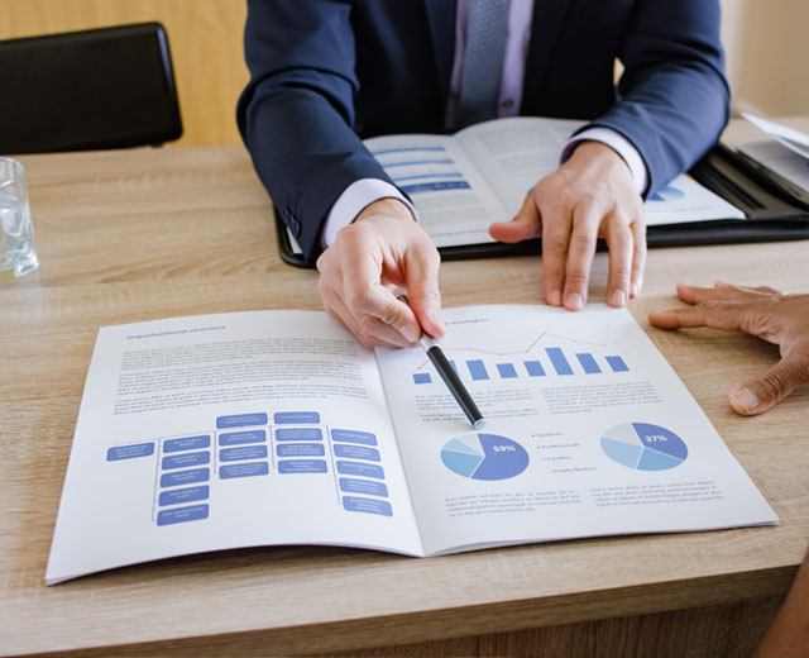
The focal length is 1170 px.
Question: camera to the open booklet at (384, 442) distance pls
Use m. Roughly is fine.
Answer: About 0.72 m

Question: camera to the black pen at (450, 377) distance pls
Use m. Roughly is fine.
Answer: About 0.75 m

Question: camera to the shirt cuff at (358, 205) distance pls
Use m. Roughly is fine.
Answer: About 0.91 m

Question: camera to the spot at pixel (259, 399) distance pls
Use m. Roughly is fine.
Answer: About 0.73 m

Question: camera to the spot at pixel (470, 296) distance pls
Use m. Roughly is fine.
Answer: About 0.88 m

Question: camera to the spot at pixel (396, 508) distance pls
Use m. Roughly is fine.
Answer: About 0.67 m

